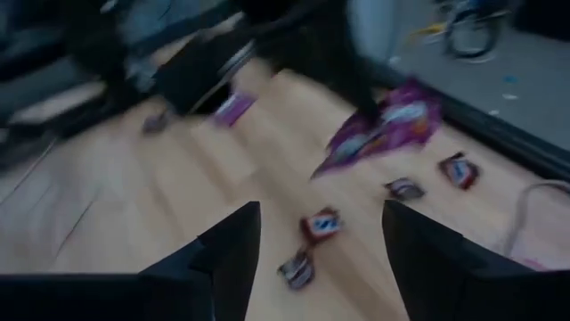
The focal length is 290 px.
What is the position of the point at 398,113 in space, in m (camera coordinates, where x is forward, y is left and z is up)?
(0.176, -0.068, 0.030)

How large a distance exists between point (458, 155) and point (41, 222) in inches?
23.10

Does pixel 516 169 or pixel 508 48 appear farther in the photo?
pixel 508 48

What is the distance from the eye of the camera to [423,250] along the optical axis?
0.244 ft

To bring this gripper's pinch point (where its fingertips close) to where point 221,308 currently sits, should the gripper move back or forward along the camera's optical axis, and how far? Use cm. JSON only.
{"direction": "back", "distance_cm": 4.3}

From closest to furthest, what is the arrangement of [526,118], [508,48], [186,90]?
[186,90] < [526,118] < [508,48]

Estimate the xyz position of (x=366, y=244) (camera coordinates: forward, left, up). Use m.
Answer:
(0.328, -0.089, -0.093)

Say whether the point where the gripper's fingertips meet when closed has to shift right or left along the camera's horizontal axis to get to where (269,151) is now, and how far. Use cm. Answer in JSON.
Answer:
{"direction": "left", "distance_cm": 3.8}

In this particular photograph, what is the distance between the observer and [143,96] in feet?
1.918

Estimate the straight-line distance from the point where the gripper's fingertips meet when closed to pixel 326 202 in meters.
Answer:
0.266

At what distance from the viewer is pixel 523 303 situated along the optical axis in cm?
4.6

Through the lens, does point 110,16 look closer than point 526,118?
Yes

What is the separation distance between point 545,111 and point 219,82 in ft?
6.393

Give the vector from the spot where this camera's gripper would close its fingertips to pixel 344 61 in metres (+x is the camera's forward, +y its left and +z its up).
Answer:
(0.058, -0.022, 0.077)

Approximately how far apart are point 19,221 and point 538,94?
85.74 inches

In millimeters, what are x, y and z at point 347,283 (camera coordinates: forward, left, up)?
(304, -63, -128)

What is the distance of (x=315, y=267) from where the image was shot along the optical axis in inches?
12.61

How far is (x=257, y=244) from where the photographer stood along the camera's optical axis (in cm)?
9.9

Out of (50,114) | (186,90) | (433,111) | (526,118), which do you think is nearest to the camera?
(186,90)

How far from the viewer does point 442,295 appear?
0.223 feet

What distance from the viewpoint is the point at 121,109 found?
1.885 feet

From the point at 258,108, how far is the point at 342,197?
9.21 inches

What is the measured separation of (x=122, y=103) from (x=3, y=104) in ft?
1.137

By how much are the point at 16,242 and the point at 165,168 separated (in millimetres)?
222

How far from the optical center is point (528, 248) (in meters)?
0.299

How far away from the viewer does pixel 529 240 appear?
0.997ft

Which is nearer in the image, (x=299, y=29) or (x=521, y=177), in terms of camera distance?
(x=299, y=29)
